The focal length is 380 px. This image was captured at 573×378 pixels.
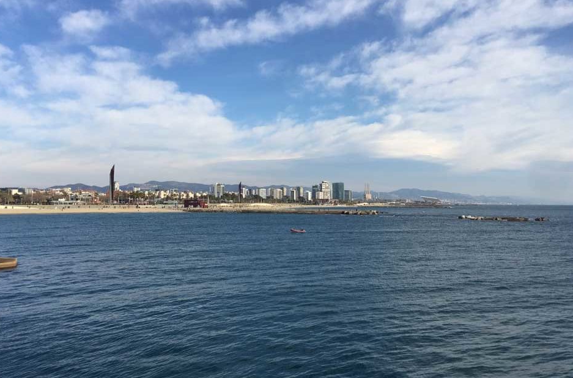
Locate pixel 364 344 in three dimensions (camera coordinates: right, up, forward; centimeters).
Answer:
(355, -710, 1724)

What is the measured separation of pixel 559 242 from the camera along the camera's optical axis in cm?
6014

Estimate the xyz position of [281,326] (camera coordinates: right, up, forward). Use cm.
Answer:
(-25, -715, 1970)

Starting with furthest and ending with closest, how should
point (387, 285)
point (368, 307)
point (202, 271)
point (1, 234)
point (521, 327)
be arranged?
point (1, 234) > point (202, 271) > point (387, 285) > point (368, 307) > point (521, 327)

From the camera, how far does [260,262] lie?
133 ft

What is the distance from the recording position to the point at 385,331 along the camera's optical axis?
740 inches

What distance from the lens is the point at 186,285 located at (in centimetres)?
2916

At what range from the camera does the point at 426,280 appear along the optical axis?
31060mm

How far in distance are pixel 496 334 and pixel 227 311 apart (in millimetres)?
14238

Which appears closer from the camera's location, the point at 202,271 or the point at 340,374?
the point at 340,374

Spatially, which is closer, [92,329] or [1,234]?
[92,329]

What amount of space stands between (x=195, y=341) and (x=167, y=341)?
1329mm

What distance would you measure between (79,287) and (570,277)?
131ft

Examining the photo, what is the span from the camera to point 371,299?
2506cm

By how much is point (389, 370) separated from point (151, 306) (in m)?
15.3

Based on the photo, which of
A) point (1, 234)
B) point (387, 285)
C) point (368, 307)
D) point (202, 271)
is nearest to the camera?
point (368, 307)

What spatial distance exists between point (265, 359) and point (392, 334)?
664 centimetres

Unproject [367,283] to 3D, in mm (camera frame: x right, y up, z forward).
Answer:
(6444, -7518, 29947)

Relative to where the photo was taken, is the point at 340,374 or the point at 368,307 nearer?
the point at 340,374

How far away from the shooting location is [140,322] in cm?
2061

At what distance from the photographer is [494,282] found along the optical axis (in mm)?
29896

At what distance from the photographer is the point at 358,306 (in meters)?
23.4

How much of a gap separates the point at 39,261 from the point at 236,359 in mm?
35359
